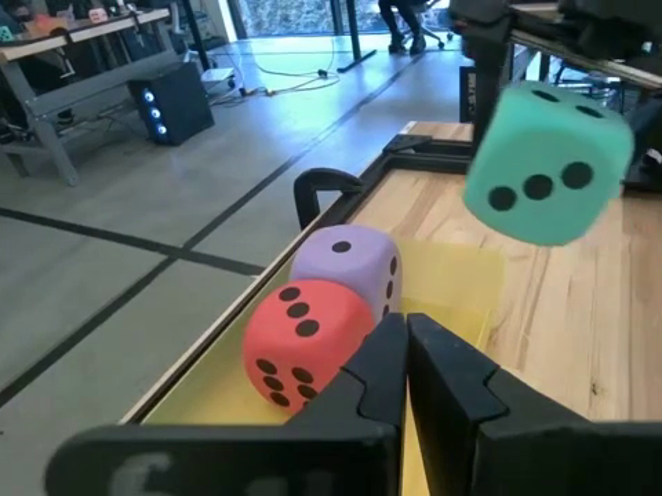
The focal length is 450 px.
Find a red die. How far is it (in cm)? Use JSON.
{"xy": [312, 323], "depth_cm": 31.3}
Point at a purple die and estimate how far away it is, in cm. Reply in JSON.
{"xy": [348, 254], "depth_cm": 37.9}
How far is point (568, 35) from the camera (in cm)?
26.3
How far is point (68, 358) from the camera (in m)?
1.67
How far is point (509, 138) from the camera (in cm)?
24.8
